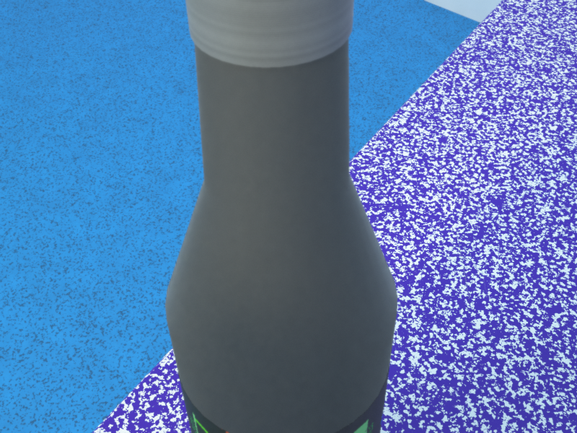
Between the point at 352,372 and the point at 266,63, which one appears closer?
the point at 266,63

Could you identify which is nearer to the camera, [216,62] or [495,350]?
[216,62]

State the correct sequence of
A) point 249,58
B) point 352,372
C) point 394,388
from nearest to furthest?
1. point 249,58
2. point 352,372
3. point 394,388

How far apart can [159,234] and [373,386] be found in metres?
1.595

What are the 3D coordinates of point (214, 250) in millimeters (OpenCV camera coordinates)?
(-16, 7, 149)

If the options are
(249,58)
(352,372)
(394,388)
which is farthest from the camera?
(394,388)

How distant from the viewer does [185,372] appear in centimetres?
17.3

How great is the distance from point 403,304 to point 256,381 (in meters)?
0.207

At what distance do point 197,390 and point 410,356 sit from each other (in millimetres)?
178

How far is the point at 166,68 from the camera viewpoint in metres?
2.307

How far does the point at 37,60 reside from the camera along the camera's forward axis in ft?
7.728

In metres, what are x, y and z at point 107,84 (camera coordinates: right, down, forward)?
(-0.586, -0.429, 2.242)

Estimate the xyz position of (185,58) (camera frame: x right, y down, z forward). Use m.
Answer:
(-0.349, -0.535, 2.348)

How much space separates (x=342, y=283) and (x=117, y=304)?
4.877 feet

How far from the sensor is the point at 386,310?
0.167 meters

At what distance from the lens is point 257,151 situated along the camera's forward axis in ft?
0.423

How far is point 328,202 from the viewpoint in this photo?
142mm

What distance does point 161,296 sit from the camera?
1.587 metres

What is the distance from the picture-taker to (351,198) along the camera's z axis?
15.1 cm

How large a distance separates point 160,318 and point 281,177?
1454mm

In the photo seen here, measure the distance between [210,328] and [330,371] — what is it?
2.9 centimetres

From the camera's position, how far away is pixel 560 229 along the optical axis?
1.280 feet

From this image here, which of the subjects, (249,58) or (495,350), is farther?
(495,350)
